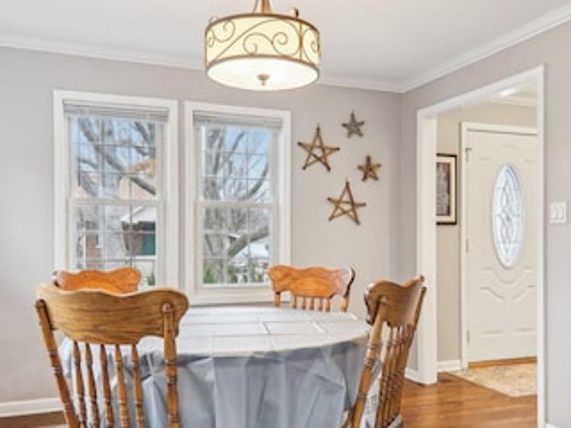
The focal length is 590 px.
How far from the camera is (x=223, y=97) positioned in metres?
4.48

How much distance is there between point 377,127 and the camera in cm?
498

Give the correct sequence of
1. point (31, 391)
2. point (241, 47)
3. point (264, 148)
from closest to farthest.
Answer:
point (241, 47)
point (31, 391)
point (264, 148)

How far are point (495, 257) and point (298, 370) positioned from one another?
3.92m

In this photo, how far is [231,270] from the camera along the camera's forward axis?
4506 mm

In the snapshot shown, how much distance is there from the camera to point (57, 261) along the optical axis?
399cm

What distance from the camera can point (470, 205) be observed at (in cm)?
533

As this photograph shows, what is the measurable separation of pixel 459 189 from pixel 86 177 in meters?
3.11

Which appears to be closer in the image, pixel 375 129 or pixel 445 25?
pixel 445 25

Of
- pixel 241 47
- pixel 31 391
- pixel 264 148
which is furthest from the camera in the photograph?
pixel 264 148

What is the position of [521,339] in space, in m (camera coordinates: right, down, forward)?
(2.23, 1.19, 5.45)

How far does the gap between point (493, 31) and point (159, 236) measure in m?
2.61

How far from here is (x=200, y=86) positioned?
443 centimetres

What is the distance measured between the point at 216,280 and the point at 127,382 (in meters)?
2.59

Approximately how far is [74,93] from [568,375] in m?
3.59

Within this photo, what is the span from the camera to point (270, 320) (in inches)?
102

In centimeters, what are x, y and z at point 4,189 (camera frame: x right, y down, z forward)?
(-182, -15, 396)

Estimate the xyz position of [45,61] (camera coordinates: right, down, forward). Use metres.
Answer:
(-1.59, -1.00, 4.10)

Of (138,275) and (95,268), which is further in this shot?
(95,268)

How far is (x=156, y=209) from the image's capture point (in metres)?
4.31

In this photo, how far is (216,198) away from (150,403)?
2.73 meters

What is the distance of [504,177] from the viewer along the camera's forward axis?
216 inches
